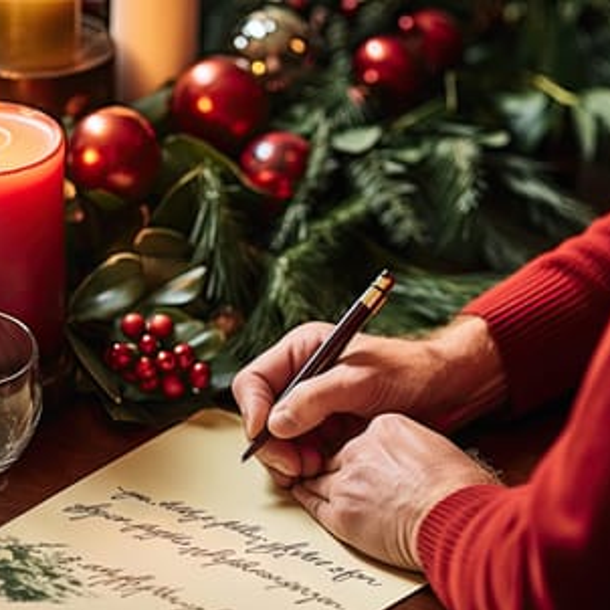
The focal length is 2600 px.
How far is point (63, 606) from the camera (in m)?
1.187
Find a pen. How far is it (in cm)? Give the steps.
Position in the image: (334, 344)
Edge pixels: (243, 459), (390, 275)
Size in pixels = √((390 - 243)² + (459 - 275)²) = 236 px
Real size ≈ 11.7 cm
Depth = focal length × real size / size in pixels = 2600 × 11.7 / 236 = 128.9 cm
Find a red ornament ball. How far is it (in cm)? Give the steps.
Position in the image: (219, 104)
Edge pixels: (176, 79), (261, 126)
Size in pixels = √((261 - 176)² + (126 - 79)²) = 97 px
Real size ≈ 5.5 cm
Depth = focal length × real size / size in pixels = 2600 × 5.5 / 97 = 147.4 cm
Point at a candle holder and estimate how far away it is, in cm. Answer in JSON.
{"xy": [31, 83], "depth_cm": 144.8}
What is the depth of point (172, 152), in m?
1.446
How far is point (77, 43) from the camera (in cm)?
149.0
